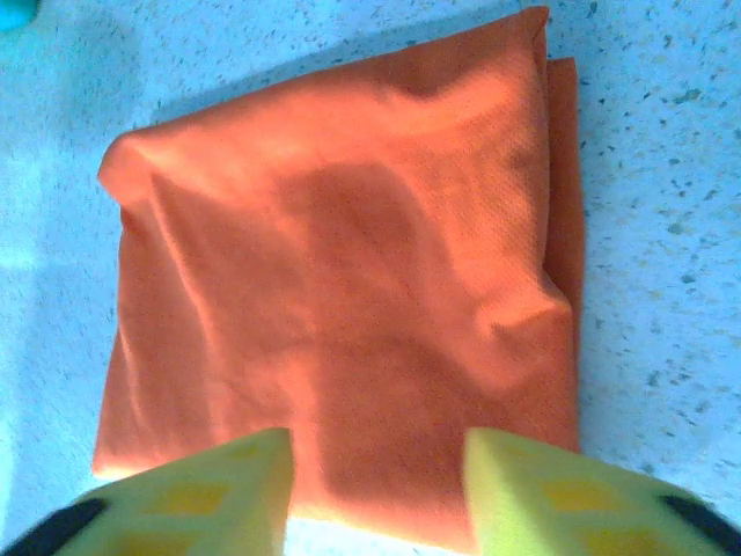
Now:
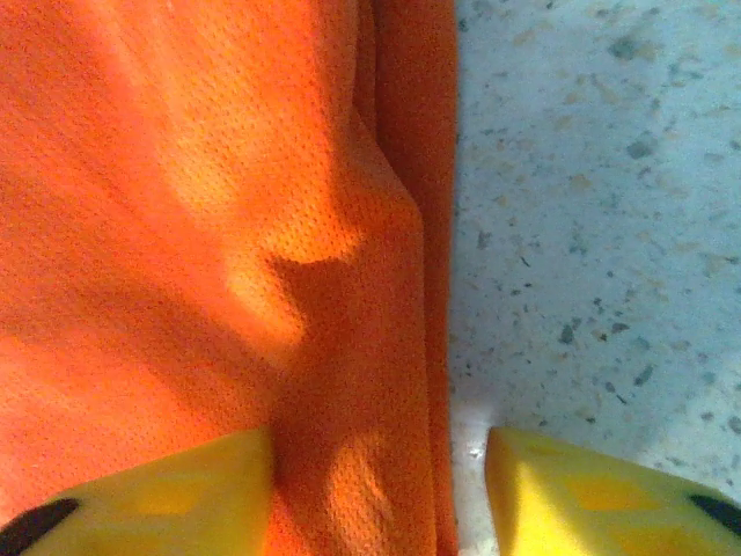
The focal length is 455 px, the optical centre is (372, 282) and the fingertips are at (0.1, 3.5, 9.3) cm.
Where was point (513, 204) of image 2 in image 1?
[616, 305]
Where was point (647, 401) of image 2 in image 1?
[706, 422]
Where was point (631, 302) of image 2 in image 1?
[689, 362]
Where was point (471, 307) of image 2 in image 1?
[592, 362]
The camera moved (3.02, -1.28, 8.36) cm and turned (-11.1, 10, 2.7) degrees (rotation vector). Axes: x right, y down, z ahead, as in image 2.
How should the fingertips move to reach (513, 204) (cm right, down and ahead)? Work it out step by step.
In image 1: (616, 305)
Lens distortion: small
Corrected for the turn = (616, 305) rotated by (11.1, -10, -2.7) degrees = (522, 209)
Disparity in x = 522 - 513 = 9 px, too small to triangulate
Estimated depth: about 8.8 cm
Right of the camera = (x - centre x) * depth / focal length = (513 - 372) * 8.8 / 455 = 2.7 cm
Down from the camera = (y - centre y) * depth / focal length = (204 - 282) * 8.8 / 455 = -1.5 cm
Offset = (right, down, depth) - fingertips = (2.7, -1.5, 8.8) - (0.1, 3.5, 9.3) = (2.6, -5.0, -0.5) cm
If I closed now, would that point be between the fingertips? no
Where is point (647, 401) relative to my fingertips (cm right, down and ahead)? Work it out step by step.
In image 1: (706, 422)
Lens distortion: small
Corrected for the turn = (706, 422) rotated by (11.1, -10, -2.7) degrees = (591, 309)
Disparity in y = 309 - 401 = -92 px
Pixels from centre = 309 - 282 = 27 px
Depth = (focal length * move down - pixels from centre * move ahead) / disparity = (455 * (-1.28) - 27 * 8.36) / (-92) = (-582.4 - 225.72) / (-92) = -808.12 / (-92) = 8.8 cm
Right of the camera = (x - centre x) * depth / focal length = (647 - 372) * 8.8 / 455 = 5.3 cm
Down from the camera = (y - centre y) * depth / focal length = (401 - 282) * 8.8 / 455 = 2.3 cm
Offset = (right, down, depth) - fingertips = (5.3, 2.3, 8.8) - (0.1, 3.5, 9.3) = (5.2, -1.2, -0.5) cm
If I closed now, would that point be between the fingertips? no
